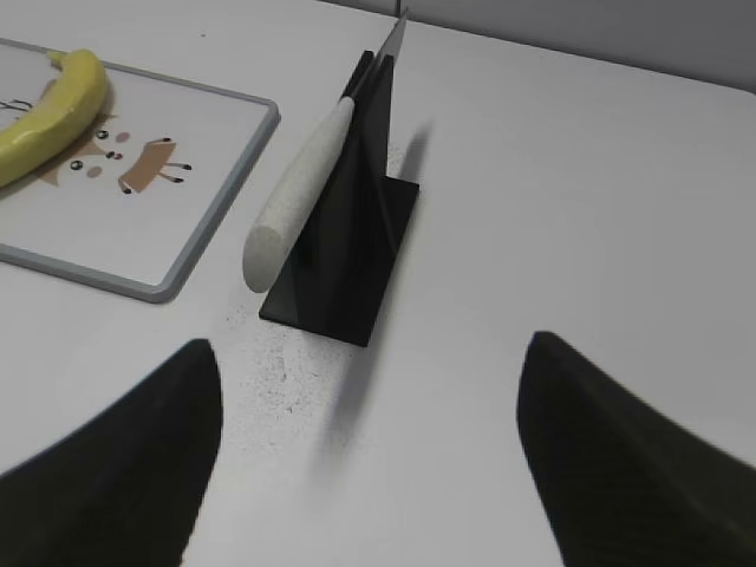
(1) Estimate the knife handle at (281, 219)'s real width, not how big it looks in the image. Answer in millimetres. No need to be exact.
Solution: around 20 mm
